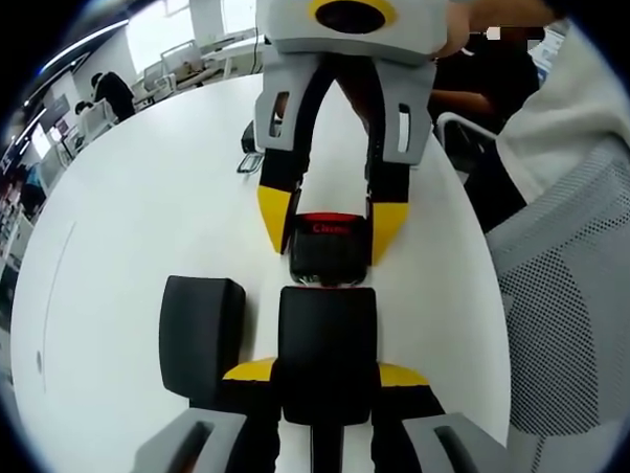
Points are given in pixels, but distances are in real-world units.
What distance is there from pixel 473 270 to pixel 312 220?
14.0 centimetres

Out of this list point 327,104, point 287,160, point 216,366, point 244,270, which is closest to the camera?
point 216,366

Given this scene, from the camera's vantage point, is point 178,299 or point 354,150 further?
point 354,150

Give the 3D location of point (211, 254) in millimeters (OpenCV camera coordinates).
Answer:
(-79, 13, 158)

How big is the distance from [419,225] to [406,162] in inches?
3.17

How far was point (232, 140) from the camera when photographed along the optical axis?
243mm

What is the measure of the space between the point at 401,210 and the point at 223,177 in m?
0.170

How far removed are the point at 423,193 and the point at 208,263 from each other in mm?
201

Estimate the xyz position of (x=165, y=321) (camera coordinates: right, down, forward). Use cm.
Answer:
(-9.1, 4.9, 10.5)

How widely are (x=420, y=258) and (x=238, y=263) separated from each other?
137mm

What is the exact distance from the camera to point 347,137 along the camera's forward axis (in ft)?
0.801

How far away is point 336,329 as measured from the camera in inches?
3.92

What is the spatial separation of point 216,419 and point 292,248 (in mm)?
103

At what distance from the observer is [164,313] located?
107mm

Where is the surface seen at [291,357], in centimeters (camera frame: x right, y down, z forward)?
(-1.1, 5.7, 9.3)

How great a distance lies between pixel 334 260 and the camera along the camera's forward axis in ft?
0.424

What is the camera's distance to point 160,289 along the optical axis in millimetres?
141

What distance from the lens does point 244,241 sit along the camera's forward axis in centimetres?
16.4

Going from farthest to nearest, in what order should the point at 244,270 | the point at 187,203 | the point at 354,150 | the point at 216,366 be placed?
1. the point at 354,150
2. the point at 187,203
3. the point at 244,270
4. the point at 216,366

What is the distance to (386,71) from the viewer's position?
8.8 cm

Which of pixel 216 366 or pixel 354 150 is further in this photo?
pixel 354 150

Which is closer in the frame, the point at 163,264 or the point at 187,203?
the point at 163,264

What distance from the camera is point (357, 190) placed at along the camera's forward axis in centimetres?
19.4
